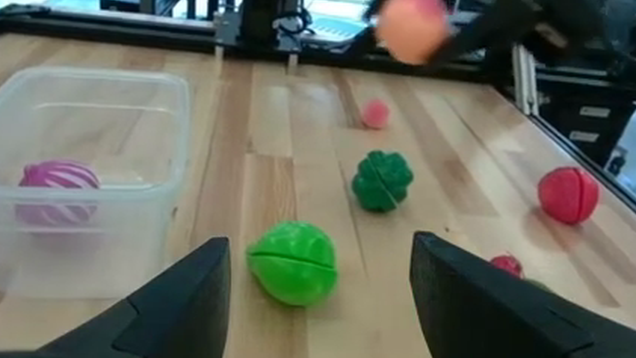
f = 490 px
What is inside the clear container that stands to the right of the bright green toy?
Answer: The clear container is to the left of the bright green toy, and it holds a purple and white striped object.
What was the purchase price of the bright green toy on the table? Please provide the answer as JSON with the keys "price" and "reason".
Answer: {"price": null, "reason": "The price cannot be determined from the photo."}
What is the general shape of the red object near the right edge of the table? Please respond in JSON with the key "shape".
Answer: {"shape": "round"}
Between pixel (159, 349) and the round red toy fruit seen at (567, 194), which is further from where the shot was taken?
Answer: the round red toy fruit seen at (567, 194)
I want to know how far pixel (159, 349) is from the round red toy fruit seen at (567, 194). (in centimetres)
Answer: 44.2 cm
